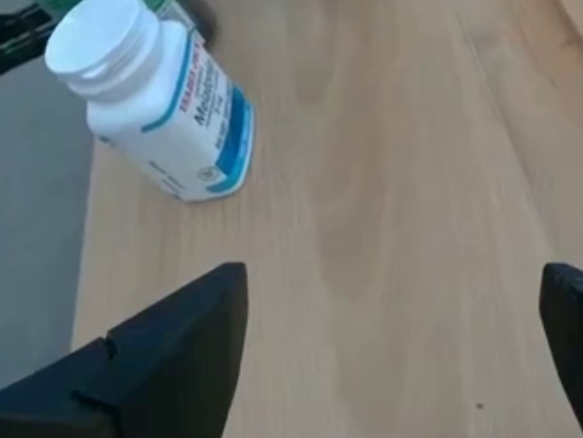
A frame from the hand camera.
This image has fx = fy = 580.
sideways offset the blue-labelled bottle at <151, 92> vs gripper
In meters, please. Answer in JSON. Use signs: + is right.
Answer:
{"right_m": -0.079}
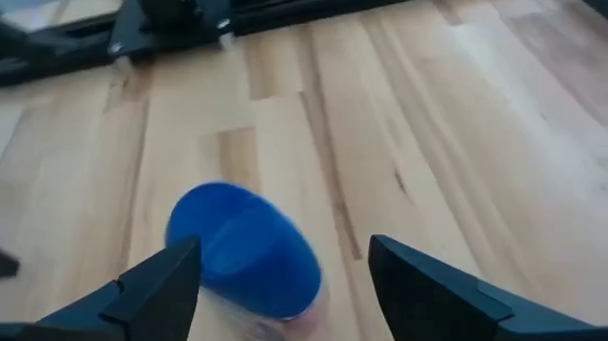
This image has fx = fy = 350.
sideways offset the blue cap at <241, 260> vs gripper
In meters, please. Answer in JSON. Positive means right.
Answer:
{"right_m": -0.016}
